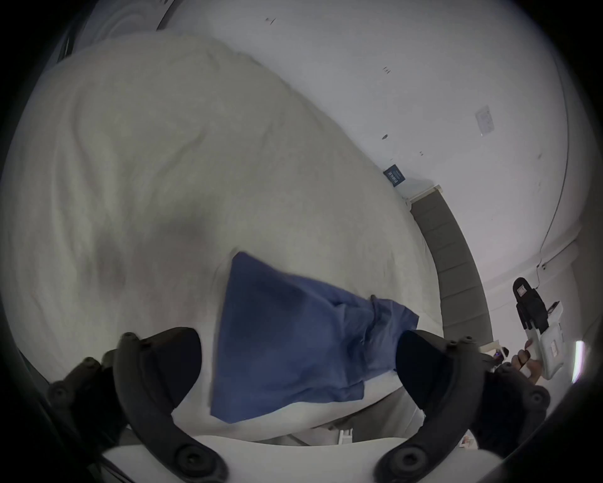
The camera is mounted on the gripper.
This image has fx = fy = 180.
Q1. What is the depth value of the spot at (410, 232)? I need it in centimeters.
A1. Maybe 85.8cm.

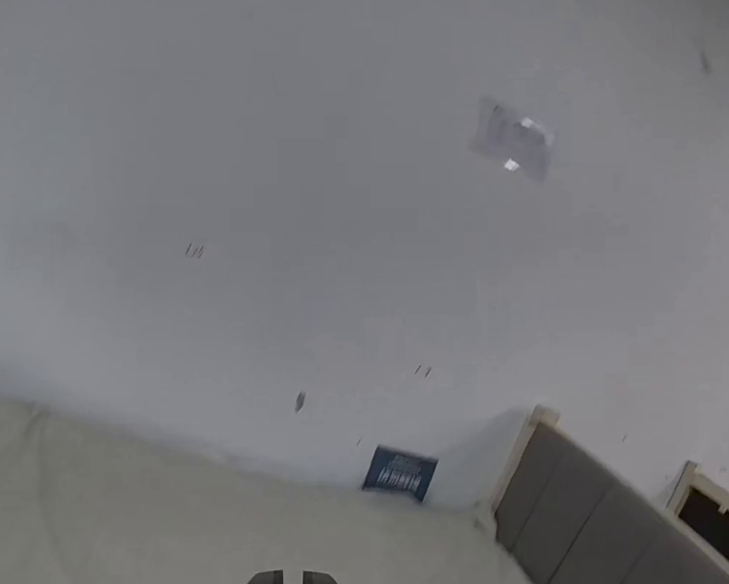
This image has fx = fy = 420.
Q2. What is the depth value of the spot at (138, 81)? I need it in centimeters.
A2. Maybe 89.4cm.

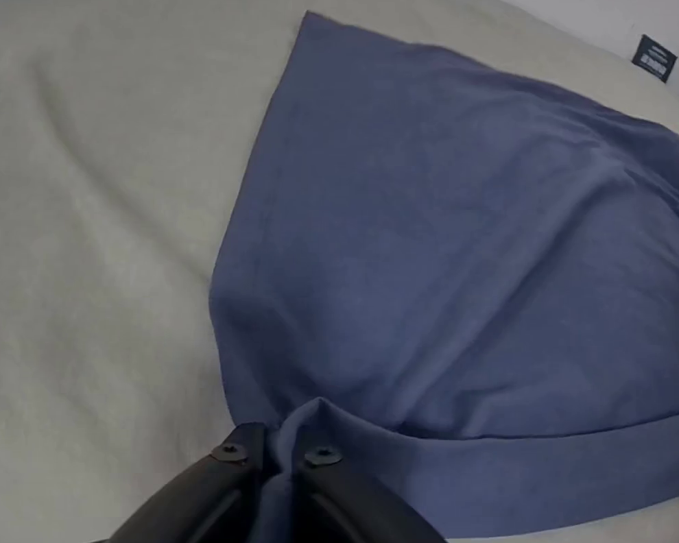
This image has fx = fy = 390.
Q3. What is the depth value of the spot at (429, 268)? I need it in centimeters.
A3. Maybe 20.5cm.

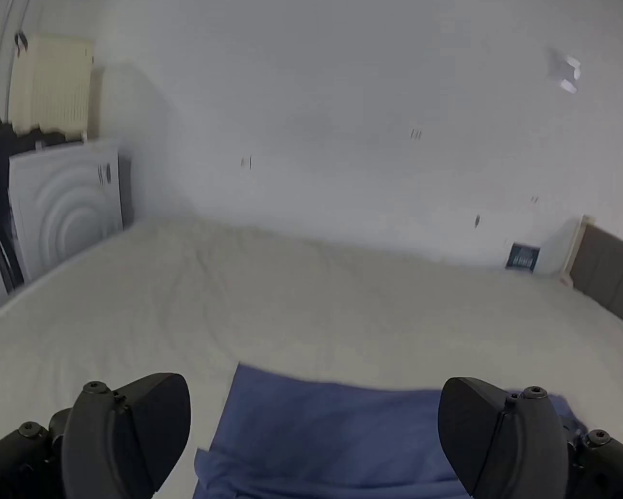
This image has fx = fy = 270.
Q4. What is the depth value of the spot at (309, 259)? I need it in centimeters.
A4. Maybe 88.2cm.

